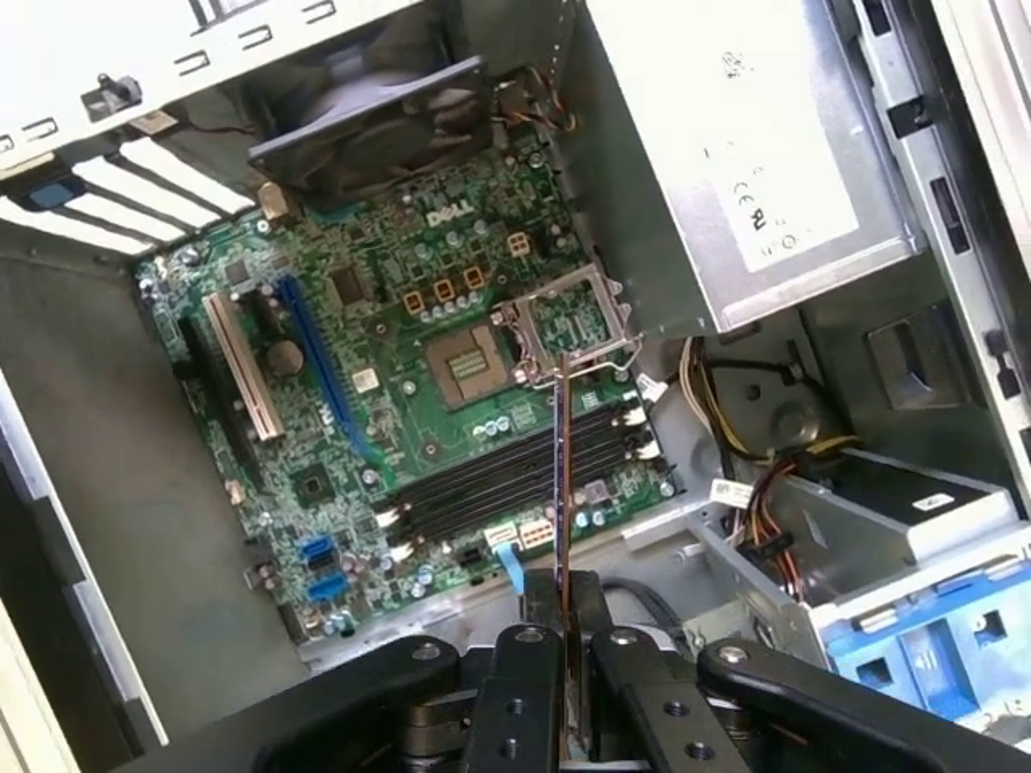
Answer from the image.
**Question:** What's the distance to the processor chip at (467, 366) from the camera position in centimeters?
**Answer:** ~36.6 cm

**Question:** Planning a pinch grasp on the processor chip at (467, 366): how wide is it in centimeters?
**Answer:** ~4.1 cm

